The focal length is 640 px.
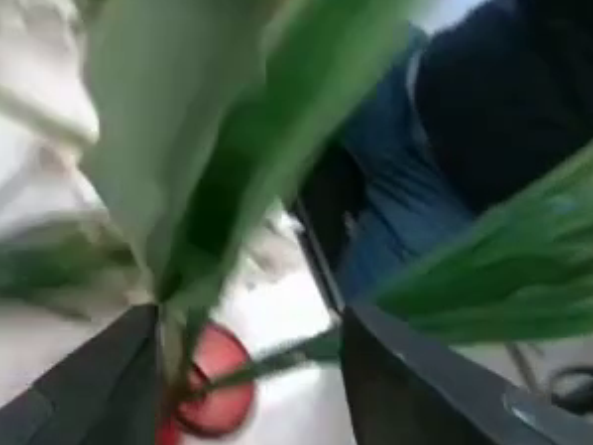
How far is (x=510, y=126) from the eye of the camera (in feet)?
2.595

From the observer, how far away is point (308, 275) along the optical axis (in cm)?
43.0

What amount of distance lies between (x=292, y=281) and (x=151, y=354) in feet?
1.081

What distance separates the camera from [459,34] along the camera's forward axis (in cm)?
81.2

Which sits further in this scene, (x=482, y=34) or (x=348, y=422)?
(x=482, y=34)

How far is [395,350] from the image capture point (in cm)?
8.8

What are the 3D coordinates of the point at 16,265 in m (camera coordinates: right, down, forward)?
(-0.131, 0.020, 0.284)

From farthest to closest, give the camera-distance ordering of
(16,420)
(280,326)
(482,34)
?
(482,34)
(280,326)
(16,420)

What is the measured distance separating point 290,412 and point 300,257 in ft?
0.342

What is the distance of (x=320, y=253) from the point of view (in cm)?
44.8

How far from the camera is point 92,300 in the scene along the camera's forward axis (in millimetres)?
311

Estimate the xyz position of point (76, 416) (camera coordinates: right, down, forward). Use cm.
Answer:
(-2.3, 2.0, 6.5)

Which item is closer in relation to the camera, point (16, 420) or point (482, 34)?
point (16, 420)

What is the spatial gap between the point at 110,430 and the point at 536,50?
0.767m

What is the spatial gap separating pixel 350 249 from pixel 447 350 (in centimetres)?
70.8

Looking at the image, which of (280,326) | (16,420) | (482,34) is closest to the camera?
(16,420)

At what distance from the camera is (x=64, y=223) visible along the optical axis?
314mm

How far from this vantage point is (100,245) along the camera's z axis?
11.99 inches

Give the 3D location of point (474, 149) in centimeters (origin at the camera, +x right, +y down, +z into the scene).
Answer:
(21.2, -8.8, 82.8)

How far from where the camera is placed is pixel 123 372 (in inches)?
3.01

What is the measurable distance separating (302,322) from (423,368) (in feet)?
1.084

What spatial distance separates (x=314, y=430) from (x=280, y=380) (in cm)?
3.4
